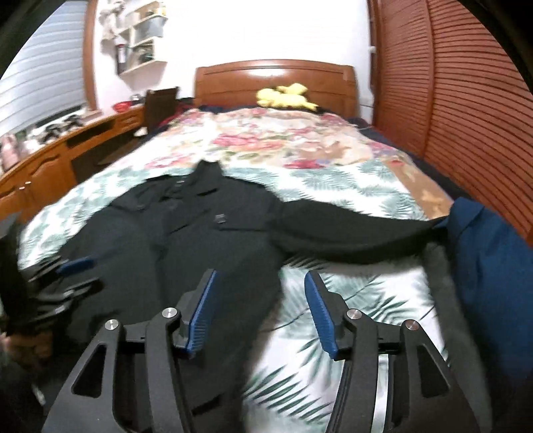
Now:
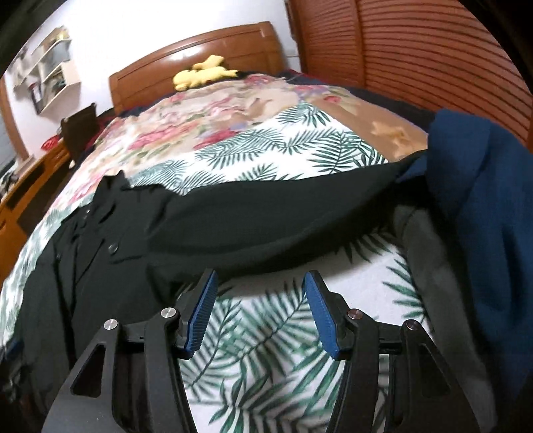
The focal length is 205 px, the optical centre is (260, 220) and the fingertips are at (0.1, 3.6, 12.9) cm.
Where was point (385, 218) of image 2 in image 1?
[419, 250]
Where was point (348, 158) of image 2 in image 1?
[404, 211]
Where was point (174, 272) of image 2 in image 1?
[296, 247]
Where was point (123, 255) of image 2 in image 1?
[235, 226]
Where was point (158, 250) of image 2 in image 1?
[279, 230]
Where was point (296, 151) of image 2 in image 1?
[370, 196]
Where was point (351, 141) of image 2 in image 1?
[407, 200]
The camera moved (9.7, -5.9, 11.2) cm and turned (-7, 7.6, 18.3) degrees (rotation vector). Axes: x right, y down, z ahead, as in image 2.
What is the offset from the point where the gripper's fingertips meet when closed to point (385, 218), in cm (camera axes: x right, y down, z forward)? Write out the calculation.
Match in image 1: (419, 250)
Lens distortion: too large to triangulate
Estimated depth: about 15.9 cm
Right of the camera: about 11.1 cm
Down from the camera: about -0.2 cm
Offset = (right, down, depth) - fingertips = (11.1, -0.2, 15.9) - (0.1, 3.6, 12.9) = (11.0, -3.8, 3.0) cm
If I closed now, would that point be between the fingertips? no
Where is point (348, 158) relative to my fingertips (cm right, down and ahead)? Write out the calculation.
Match in image 1: (404, 211)
Lens distortion: too large to triangulate
Estimated depth: about 25.3 cm
Right of the camera: about 12.1 cm
Down from the camera: about -8.5 cm
Offset = (right, down, depth) - fingertips = (12.1, -8.5, 25.3) - (0.1, 3.6, 12.9) = (12.0, -12.1, 12.4) cm
If I closed now, would that point be between the fingertips? no
